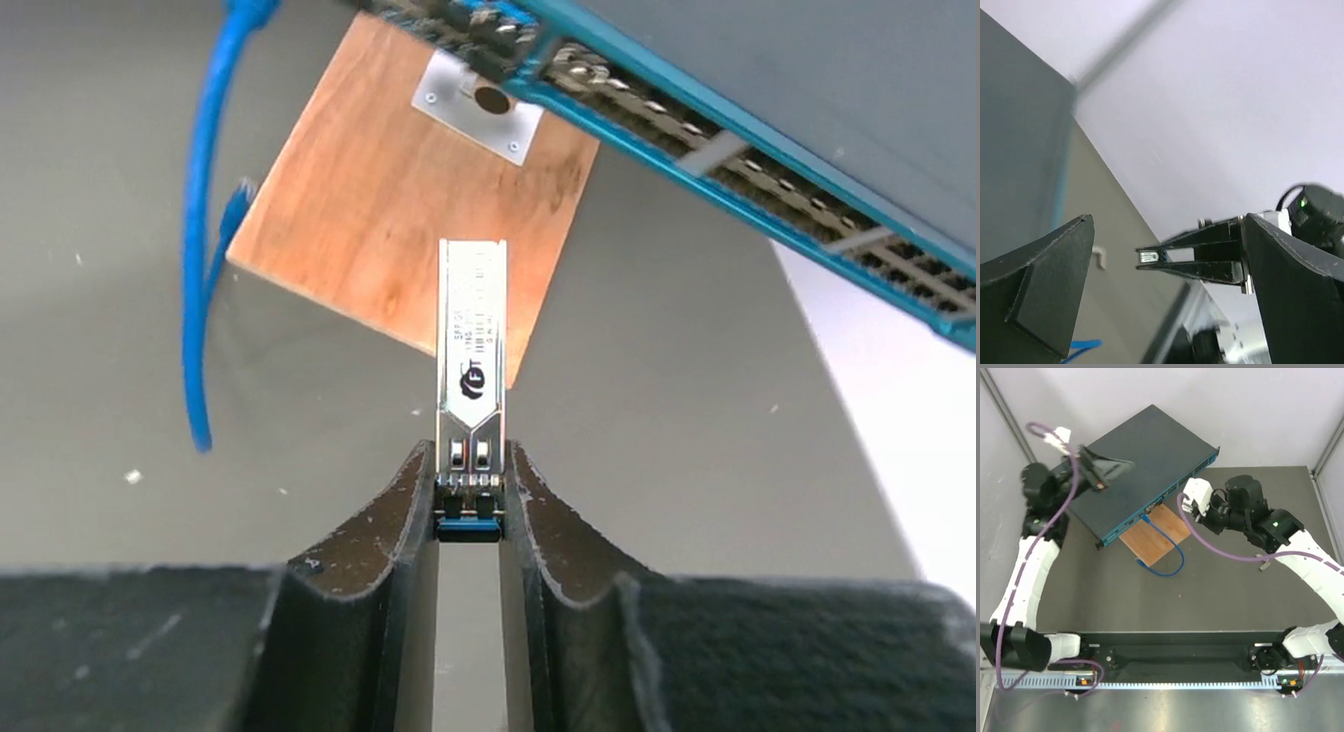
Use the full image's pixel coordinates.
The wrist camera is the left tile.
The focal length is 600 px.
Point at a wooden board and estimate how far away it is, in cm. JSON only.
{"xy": [382, 229], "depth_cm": 43.7}
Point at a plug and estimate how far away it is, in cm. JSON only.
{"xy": [471, 358], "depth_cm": 12.1}
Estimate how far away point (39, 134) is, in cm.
37.5
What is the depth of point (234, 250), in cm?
39.8
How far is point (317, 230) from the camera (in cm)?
42.0
